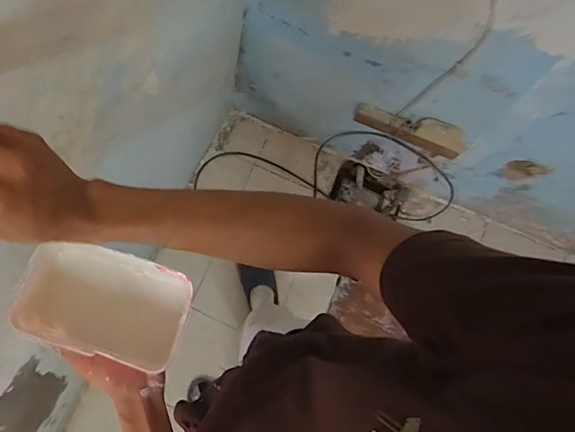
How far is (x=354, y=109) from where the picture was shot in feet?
5.35

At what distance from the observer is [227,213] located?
0.41 m

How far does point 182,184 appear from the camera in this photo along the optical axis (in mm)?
1672

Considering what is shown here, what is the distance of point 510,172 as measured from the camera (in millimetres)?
1738

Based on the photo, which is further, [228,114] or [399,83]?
[228,114]

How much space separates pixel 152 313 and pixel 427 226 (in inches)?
62.11

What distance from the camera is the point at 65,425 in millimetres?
1414

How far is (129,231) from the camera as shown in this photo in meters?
0.37

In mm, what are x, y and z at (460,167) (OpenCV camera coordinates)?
(607, -188, 1757)

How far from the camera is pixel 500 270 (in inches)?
12.57

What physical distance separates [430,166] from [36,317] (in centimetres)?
153.0

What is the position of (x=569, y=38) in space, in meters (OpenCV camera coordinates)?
(0.731, -0.479, 1.291)

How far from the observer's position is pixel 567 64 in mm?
1199

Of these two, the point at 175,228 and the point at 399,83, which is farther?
the point at 399,83

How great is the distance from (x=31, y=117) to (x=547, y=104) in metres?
1.33

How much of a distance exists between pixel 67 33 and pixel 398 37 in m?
0.99

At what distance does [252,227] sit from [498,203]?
1779 mm

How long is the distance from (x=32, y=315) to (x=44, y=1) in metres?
0.36

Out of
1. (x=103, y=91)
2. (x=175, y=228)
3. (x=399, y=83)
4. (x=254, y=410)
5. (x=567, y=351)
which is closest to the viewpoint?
(x=567, y=351)

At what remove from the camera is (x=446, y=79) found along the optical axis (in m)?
1.38

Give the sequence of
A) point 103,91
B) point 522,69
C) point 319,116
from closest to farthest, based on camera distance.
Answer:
point 103,91 < point 522,69 < point 319,116

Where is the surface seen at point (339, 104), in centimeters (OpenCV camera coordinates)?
(18.0, -40.6, 164.4)

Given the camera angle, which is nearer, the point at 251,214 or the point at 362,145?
the point at 251,214
